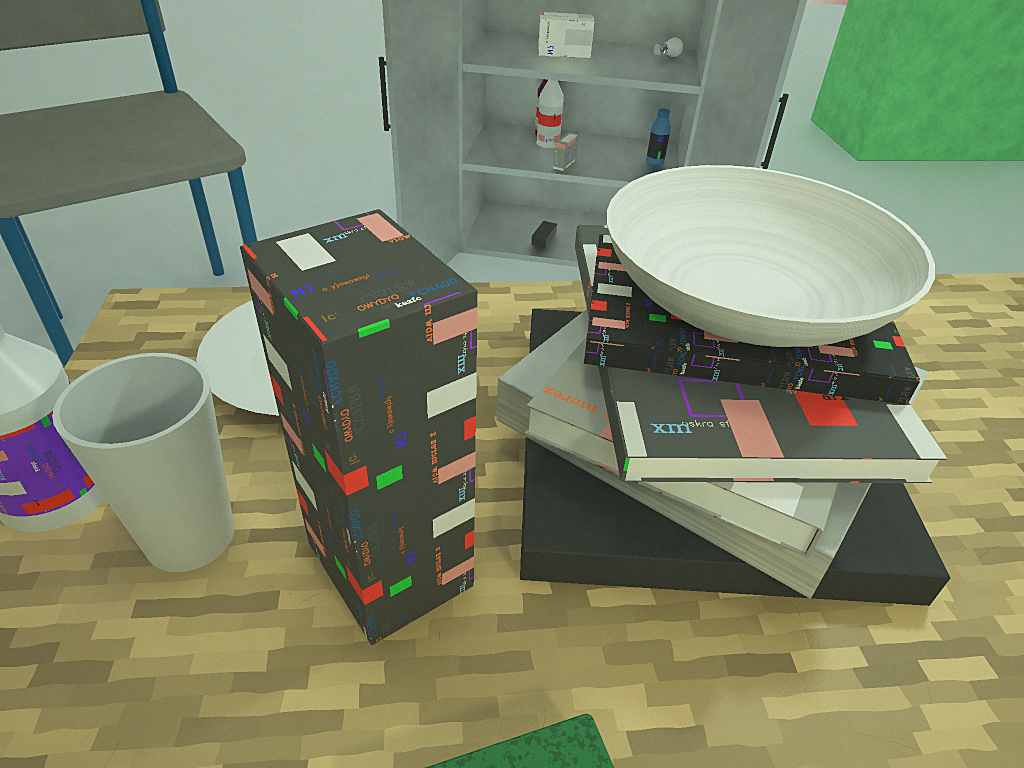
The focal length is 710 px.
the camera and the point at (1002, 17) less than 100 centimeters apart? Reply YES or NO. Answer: NO
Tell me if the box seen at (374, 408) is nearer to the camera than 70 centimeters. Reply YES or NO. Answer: YES
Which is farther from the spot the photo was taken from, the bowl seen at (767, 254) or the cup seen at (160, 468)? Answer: bowl
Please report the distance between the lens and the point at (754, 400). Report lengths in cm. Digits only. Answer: 37.9
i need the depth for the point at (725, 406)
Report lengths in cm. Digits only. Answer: 37.4
